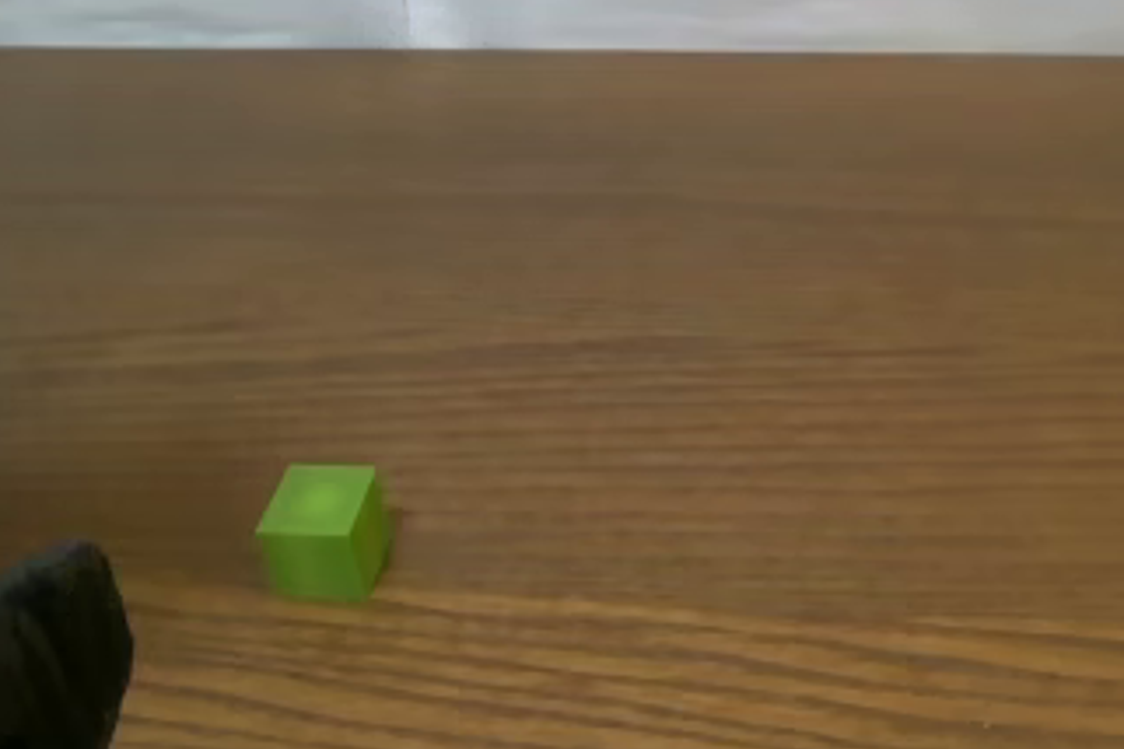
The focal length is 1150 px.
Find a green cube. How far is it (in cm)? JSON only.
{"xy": [320, 530], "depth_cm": 31.0}
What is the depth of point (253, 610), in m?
0.316
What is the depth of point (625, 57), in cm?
63.8
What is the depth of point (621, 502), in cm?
34.9
